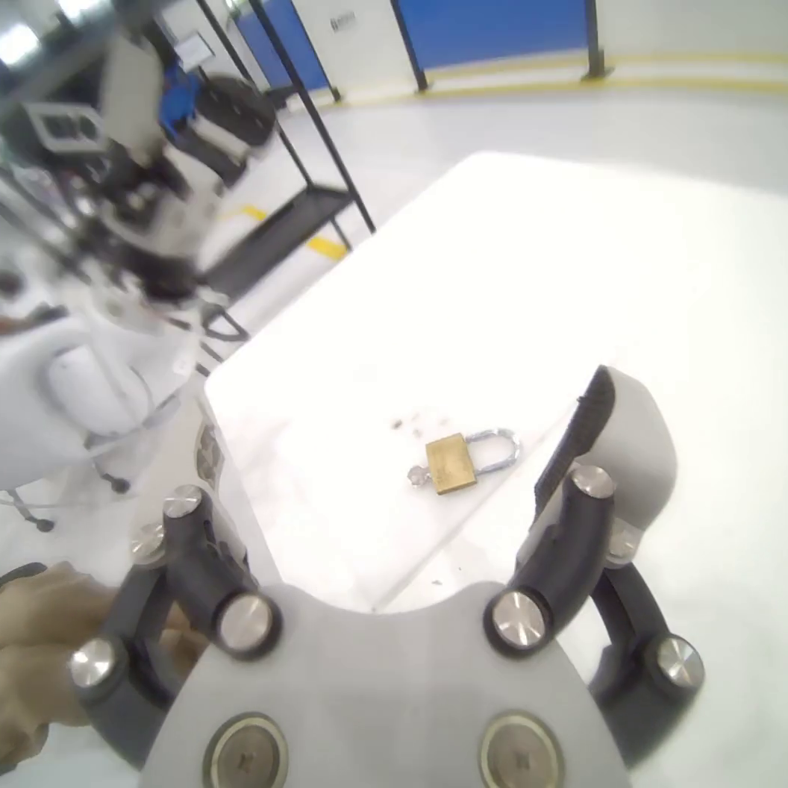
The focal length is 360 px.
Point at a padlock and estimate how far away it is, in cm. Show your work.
Position in the image: (451, 468)
Edge pixels: (407, 476), (520, 442)
Size in pixels = √((520 − 407)² + (476 − 442)²) = 118 px
Actual size ≈ 10.1 cm
Distance = focal length × actual size / size in pixels = 360 × 10.1 / 118 = 30.8 cm
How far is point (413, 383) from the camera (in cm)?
37.5
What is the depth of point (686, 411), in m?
0.255
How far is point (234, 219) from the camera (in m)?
2.669
